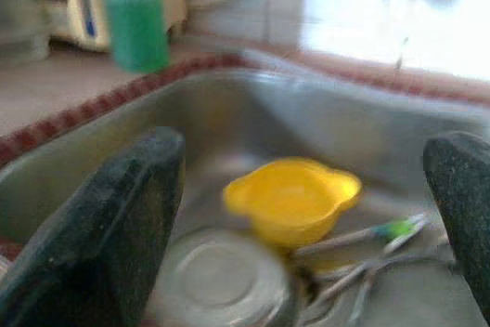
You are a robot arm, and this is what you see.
[request] Tell me the width of the bowl in the real world.
[reply] 10.1 cm
[request] I'd like to know the distance between the upturned metal dish and the bowl.
[reply] 12.0 cm
